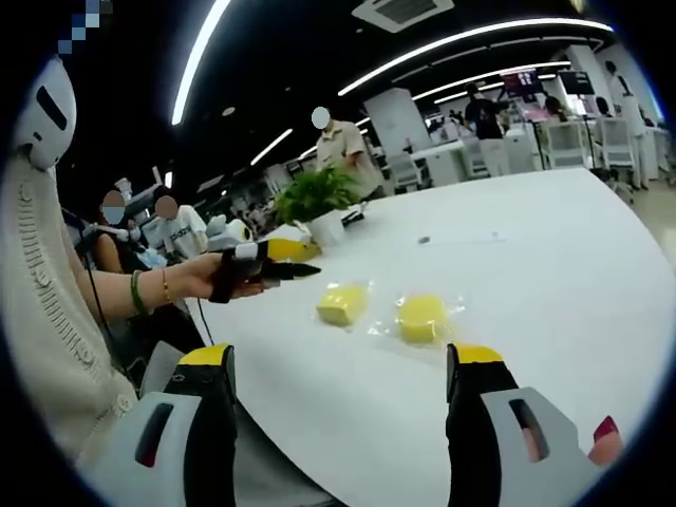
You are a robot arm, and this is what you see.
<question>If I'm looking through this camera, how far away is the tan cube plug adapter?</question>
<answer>The camera can't see the tan cube plug adapter from here.</answer>
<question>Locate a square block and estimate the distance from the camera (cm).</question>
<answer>[341, 305], 43.0 cm</answer>
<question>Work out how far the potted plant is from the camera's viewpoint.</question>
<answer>About 85.8 cm</answer>
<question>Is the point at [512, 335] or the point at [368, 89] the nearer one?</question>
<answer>The point at [512, 335]</answer>
